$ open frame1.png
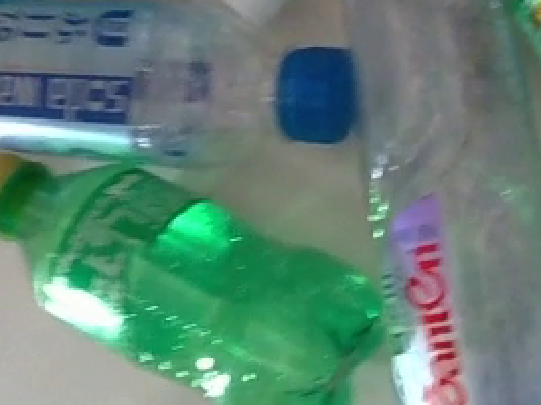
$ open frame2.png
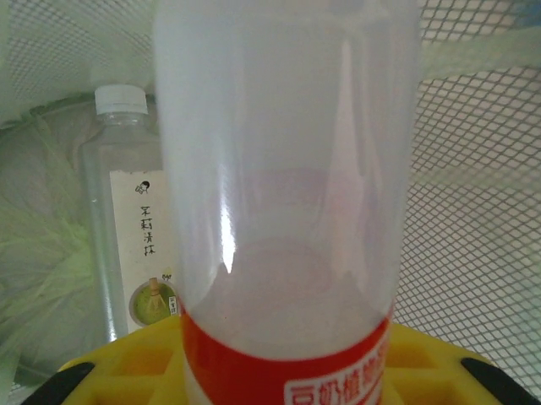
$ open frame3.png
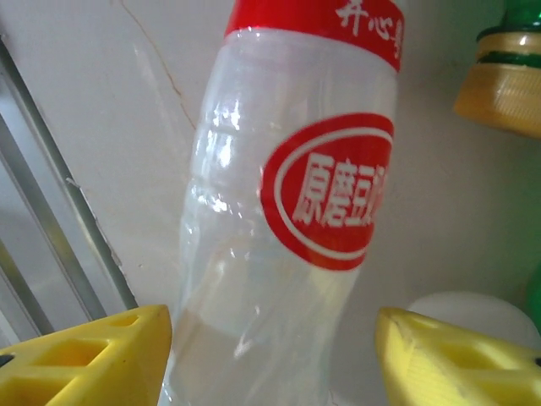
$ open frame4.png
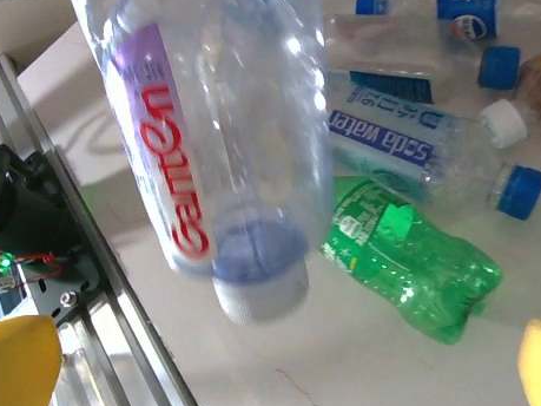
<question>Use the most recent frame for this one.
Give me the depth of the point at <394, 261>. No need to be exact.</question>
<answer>272 mm.</answer>
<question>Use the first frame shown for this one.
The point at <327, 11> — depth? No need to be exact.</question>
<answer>291 mm.</answer>
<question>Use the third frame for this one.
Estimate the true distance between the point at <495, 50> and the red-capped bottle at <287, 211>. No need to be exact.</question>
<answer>63 mm.</answer>
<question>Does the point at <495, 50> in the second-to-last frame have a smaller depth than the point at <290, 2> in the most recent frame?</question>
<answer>Yep.</answer>
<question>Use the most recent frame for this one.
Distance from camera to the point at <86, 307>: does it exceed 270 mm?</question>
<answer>Yep.</answer>
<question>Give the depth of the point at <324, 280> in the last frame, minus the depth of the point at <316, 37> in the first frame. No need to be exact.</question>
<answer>50 mm.</answer>
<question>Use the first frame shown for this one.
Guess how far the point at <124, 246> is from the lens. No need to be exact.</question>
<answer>254 mm.</answer>
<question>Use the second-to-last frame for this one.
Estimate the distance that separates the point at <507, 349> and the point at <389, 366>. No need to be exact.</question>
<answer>28 mm.</answer>
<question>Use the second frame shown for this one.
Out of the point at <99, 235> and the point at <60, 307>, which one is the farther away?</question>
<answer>The point at <60, 307>.</answer>
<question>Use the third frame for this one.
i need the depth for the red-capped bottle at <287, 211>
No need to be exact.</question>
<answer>73 mm.</answer>
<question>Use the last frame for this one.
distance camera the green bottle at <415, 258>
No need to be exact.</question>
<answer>269 mm.</answer>
